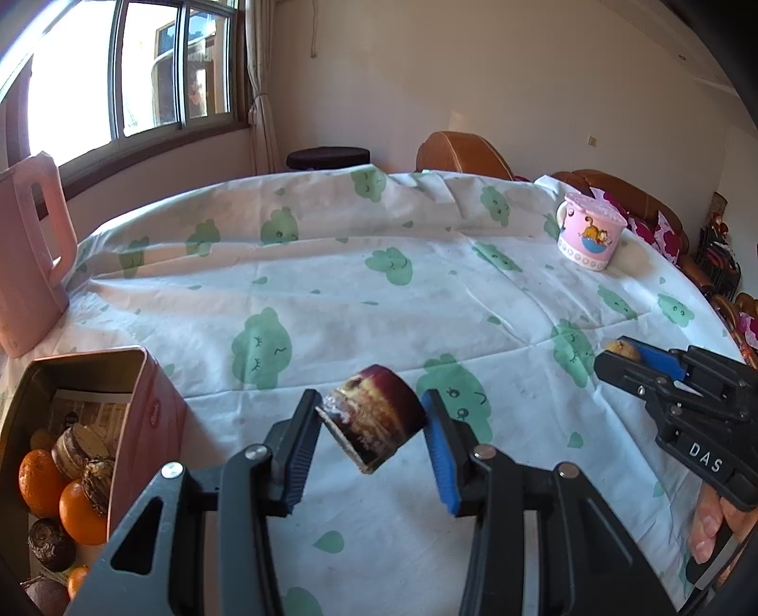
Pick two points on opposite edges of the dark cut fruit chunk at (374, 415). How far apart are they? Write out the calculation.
Actual span ≈ 3.1 cm
Opposite edges: (345, 381), (400, 447)
Span in the image = sqrt((400 - 345)^2 + (447 - 381)^2) = 86 px
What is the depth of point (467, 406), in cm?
16.0
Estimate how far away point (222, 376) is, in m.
0.168
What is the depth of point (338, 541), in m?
0.103
